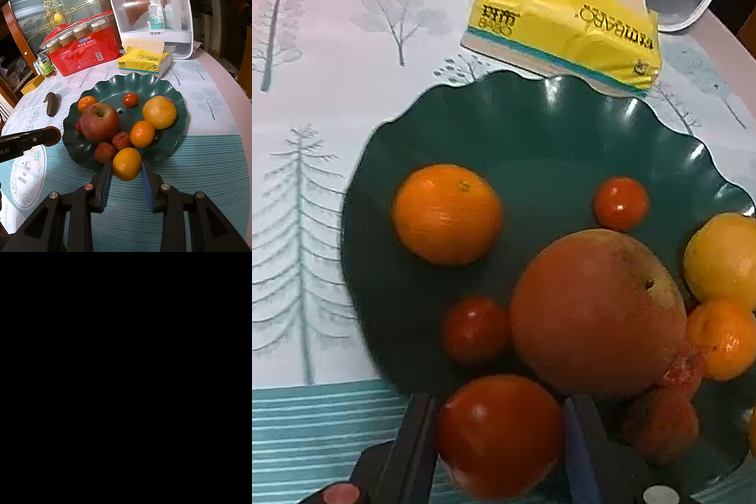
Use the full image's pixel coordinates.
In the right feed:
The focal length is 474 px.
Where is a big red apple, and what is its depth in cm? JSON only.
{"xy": [596, 307], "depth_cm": 15.7}
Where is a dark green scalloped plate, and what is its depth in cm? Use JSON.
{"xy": [558, 130], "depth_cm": 26.5}
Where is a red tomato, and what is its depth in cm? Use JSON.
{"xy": [500, 435], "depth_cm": 10.9}
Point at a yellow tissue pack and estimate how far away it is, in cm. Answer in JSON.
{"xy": [566, 23], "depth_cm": 26.9}
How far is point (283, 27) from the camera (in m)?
0.275
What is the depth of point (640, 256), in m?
0.170
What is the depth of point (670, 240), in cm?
25.2
